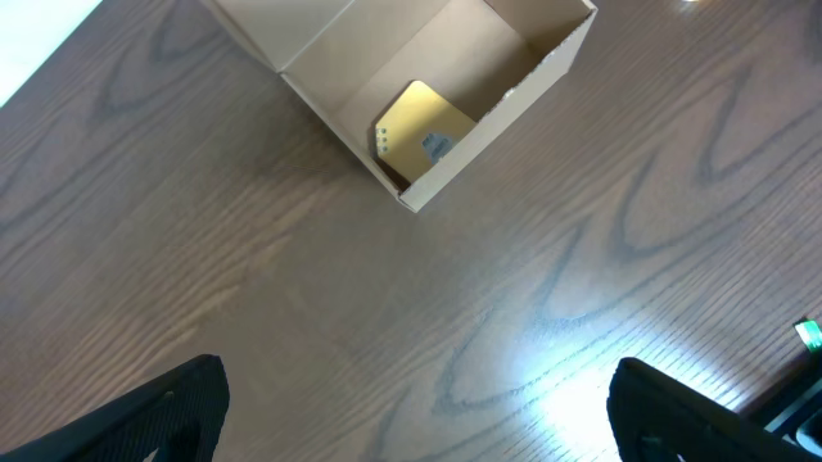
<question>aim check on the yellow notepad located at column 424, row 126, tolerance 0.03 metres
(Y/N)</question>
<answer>Y</answer>
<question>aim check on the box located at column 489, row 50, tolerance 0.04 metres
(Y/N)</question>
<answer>N</answer>
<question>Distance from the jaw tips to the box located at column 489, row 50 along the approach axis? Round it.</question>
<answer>Estimated 14 inches.</answer>
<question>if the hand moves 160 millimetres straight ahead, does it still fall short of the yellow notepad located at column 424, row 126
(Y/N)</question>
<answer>Y</answer>
